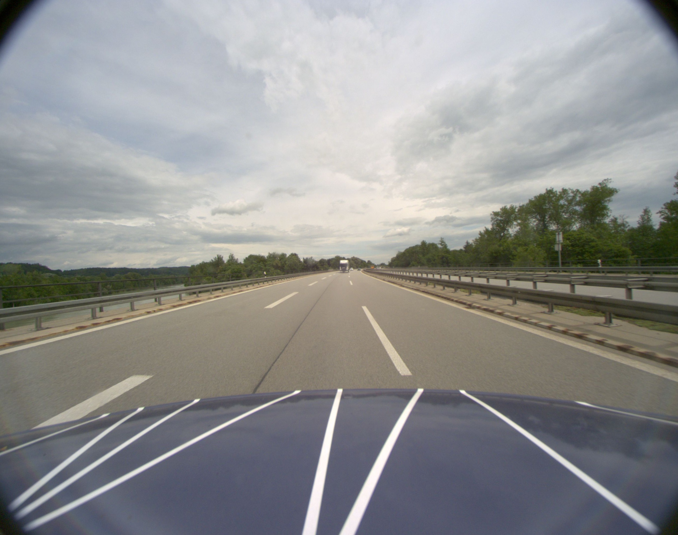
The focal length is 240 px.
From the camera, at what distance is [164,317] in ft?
27.6

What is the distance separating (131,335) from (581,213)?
340 feet

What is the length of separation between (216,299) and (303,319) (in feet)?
24.8

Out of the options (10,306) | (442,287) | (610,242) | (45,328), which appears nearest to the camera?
(10,306)

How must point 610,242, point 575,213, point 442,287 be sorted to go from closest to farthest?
point 442,287 < point 610,242 < point 575,213

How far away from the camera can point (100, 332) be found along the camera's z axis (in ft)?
21.2

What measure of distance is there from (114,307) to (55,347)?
245cm

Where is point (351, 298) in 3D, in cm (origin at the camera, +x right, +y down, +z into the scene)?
(60, 144, 1220)

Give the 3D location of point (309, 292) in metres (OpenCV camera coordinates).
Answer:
(-2.06, 1.50, 15.81)

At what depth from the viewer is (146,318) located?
828 centimetres

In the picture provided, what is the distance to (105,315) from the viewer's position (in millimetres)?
8622

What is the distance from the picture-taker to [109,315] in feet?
28.1

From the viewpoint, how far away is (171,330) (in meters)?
6.59

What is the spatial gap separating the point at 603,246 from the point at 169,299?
2794 inches

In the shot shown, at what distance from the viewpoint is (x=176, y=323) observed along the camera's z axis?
741 cm

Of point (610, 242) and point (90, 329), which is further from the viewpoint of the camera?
point (610, 242)

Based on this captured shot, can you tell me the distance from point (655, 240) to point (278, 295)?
126140 mm

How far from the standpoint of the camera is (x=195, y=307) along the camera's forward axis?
10856 mm

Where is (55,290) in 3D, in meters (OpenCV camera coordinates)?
(-8.62, 0.61, 7.20)

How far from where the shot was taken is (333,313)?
856 cm

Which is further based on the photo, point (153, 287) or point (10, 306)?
point (153, 287)

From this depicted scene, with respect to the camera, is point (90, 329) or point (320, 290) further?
point (320, 290)

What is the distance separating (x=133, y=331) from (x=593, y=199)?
100194 millimetres
